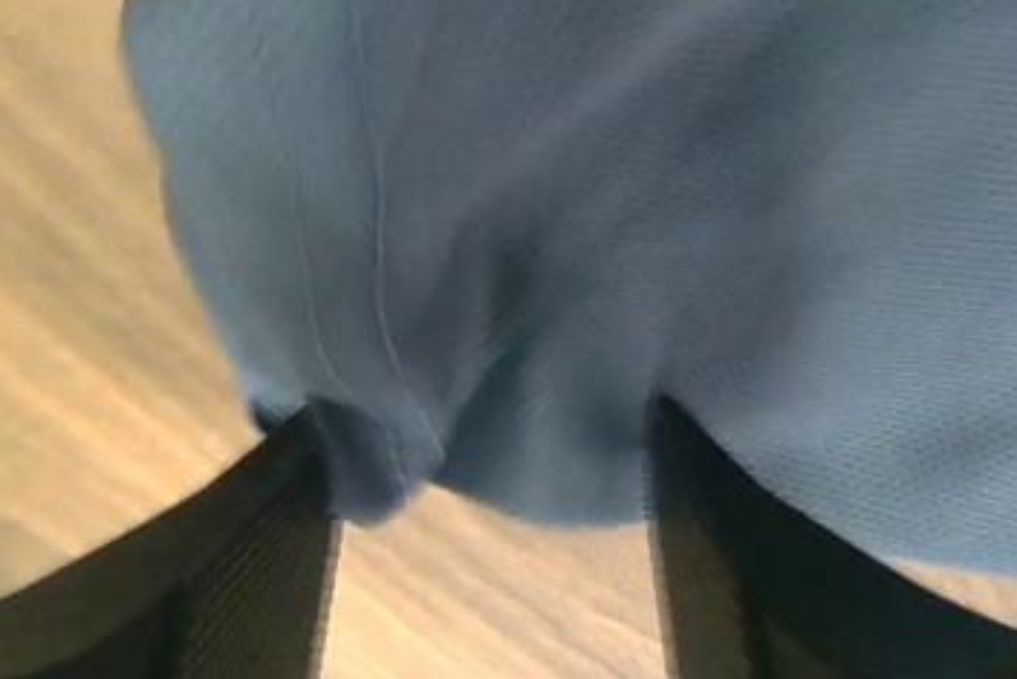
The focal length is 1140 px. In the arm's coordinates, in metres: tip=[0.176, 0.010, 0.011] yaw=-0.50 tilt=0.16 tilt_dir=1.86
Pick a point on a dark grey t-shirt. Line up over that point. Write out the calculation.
Dark grey t-shirt: at (856, 13)
Spot straight below the gripper: (487, 421)
Gap right in the image ≈ 0.036 m
Gap up in the image ≈ 0.064 m
Image right, in the arm's axes = (cos(yaw), sin(yaw)) = (cos(-0.50), sin(-0.50)) = (0.878, -0.479)
Image up, in the arm's axes = (-sin(yaw), cos(yaw)) = (0.479, 0.878)
Move = gap right · image right + gap up · image up = 0.036 · (0.878, -0.479) + 0.064 · (0.479, 0.878) = (0.062, 0.039) m
Goal = tip + move = (0.176, 0.010) + (0.062, 0.039) = (0.238, 0.049) m
Length of the move = √(0.062² + 0.039²) = 0.073 m
Already lined up (within 0.02 m)? 0.073 ≥ 0.02, so no
